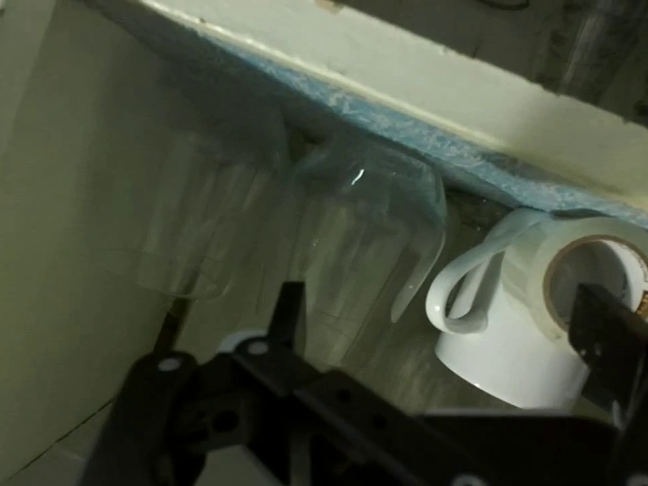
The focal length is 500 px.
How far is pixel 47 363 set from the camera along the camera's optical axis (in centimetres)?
27.9

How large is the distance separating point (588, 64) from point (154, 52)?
345 millimetres

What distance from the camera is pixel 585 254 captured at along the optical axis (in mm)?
212

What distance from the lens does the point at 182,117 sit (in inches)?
10.08

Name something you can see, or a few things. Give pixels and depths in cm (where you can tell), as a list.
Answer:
- white ceramic mug (507,364): 24.8 cm
- clear glass vessels (365,229)

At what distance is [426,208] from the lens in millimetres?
241

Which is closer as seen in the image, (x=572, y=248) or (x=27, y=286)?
(x=572, y=248)

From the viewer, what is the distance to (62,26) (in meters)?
0.177

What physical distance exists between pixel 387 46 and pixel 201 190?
0.463 ft

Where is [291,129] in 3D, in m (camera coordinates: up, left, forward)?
(0.068, 0.019, 0.298)

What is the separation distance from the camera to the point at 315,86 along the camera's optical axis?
0.178 m

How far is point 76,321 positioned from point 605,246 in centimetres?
27.9

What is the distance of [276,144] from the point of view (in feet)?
0.871

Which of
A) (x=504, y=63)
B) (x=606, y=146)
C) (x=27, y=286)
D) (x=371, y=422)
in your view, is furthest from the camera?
(x=504, y=63)

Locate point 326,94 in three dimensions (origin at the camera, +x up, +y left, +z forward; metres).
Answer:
(0.055, -0.001, 0.184)

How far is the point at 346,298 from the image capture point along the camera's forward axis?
0.243 metres

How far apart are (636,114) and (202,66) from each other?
36.1 cm

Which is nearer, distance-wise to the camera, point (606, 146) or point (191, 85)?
point (606, 146)
